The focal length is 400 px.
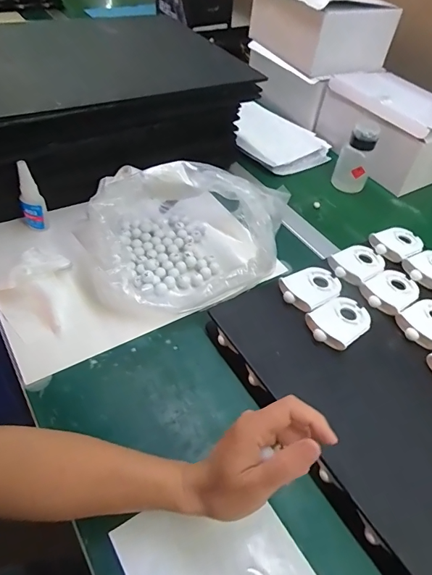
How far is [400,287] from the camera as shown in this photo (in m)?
0.56

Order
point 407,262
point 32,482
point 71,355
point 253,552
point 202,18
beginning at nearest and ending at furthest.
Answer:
point 32,482, point 253,552, point 71,355, point 407,262, point 202,18

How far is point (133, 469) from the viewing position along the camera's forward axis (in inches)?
13.22

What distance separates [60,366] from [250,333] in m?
0.22

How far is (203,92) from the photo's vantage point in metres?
0.65

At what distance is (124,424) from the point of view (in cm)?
41.7

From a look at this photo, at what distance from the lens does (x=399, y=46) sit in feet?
5.76

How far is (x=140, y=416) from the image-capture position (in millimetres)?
426

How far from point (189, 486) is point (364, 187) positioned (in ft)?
2.16

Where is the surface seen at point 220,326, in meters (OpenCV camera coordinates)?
(0.006, 0.047, 0.496)

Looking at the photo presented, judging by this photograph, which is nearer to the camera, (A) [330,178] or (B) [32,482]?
(B) [32,482]

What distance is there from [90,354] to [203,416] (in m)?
0.15

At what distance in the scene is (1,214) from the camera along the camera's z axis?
581 mm

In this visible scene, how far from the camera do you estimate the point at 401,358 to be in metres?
0.48

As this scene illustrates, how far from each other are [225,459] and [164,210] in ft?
1.49

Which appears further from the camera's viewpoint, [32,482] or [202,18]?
[202,18]

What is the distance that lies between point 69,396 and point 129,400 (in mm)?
63

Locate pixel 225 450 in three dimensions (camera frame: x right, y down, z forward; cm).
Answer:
(0.8, 12.7, 31.3)

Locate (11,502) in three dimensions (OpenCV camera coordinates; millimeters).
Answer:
(-165, 173, 326)

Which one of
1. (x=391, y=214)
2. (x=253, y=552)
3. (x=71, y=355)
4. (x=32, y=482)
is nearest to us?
(x=32, y=482)

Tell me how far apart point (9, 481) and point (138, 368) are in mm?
172

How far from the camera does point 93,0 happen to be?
5.983 feet

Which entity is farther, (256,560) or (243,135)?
(243,135)
